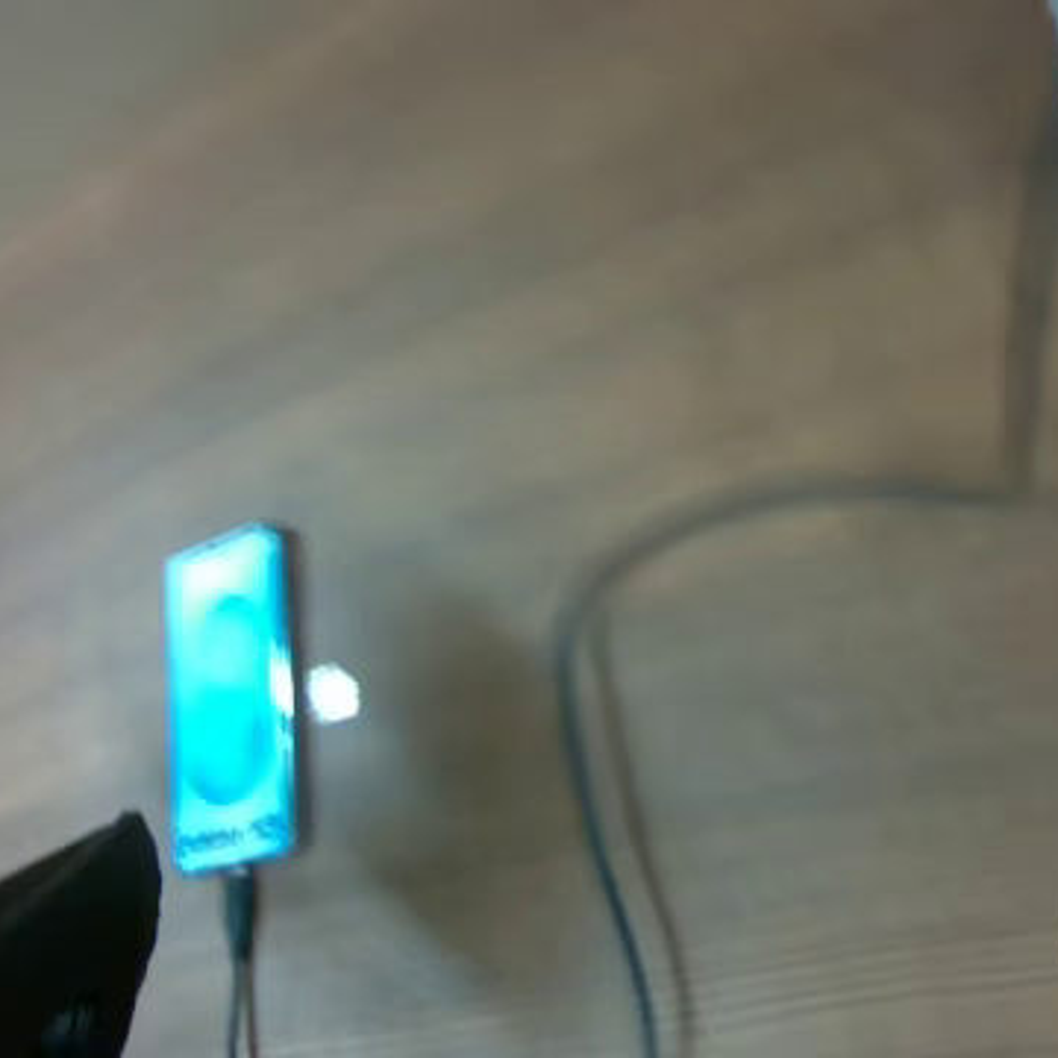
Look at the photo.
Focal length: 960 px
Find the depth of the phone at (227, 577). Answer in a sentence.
The camera is 17.3 inches from the phone at (227, 577).
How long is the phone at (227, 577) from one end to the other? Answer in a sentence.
I'd say 5.8 inches.
